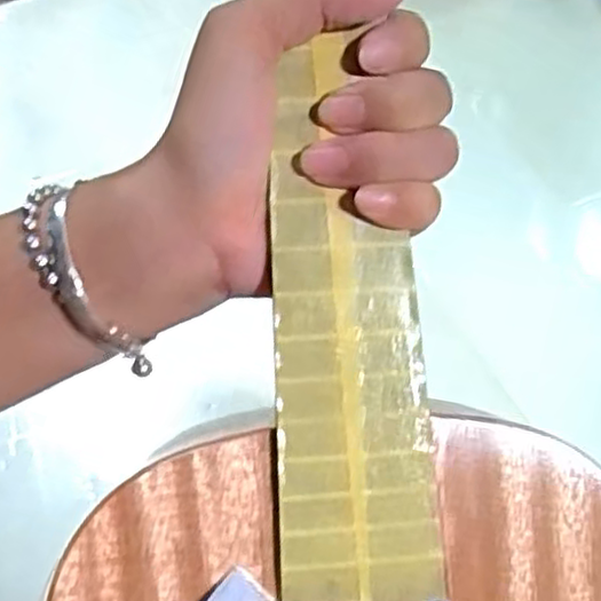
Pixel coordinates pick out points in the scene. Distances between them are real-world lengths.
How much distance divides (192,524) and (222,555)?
1.2cm

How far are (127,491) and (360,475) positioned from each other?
0.07 m

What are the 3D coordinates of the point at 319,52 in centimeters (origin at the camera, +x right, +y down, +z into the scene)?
(0.6, -7.6, 23.3)

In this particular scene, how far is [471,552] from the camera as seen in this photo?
9.09 inches

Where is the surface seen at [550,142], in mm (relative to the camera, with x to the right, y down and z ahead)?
(214, -136, 660)

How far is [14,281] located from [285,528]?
0.363 ft

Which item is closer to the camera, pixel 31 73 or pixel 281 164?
pixel 281 164

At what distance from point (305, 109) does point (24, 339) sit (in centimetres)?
11.3

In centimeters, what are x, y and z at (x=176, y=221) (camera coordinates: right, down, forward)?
(-3.6, -2.3, 22.5)

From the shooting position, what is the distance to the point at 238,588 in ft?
0.75

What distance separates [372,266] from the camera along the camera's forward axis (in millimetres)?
232

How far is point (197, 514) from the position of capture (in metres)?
0.23

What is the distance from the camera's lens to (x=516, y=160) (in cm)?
66.0

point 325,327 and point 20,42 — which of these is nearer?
point 325,327

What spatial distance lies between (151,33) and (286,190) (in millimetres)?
564

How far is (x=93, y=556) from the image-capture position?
0.23m

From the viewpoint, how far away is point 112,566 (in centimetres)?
22.9

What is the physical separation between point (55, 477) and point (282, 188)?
0.33 meters

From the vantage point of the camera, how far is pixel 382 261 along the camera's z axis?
0.23 m

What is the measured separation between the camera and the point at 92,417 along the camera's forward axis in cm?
50.4

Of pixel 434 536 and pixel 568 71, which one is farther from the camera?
pixel 568 71
